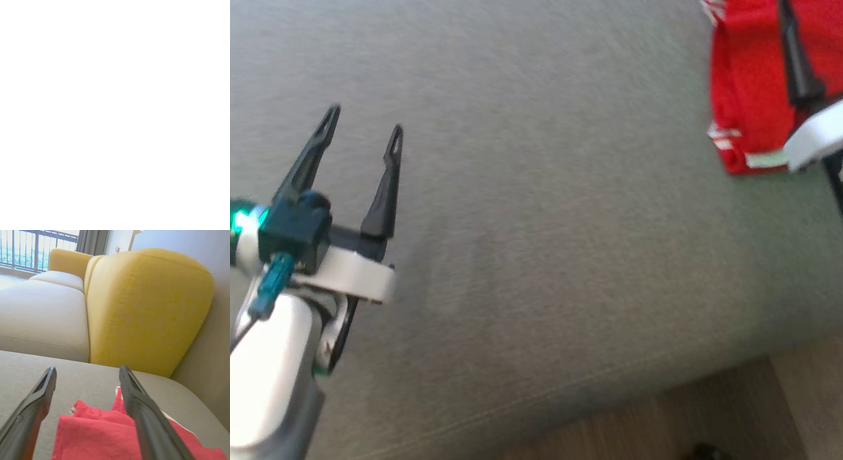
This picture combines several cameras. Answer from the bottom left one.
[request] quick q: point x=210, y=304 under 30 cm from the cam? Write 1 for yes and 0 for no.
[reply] 0
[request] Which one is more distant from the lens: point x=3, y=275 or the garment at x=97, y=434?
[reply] Point x=3, y=275.
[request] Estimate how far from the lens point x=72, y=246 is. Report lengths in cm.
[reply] 320.5 cm.
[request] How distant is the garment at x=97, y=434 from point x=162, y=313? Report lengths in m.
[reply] 0.399 m.
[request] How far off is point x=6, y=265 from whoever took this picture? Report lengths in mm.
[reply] 3056 mm.
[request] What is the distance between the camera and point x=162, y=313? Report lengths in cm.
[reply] 49.3 cm.
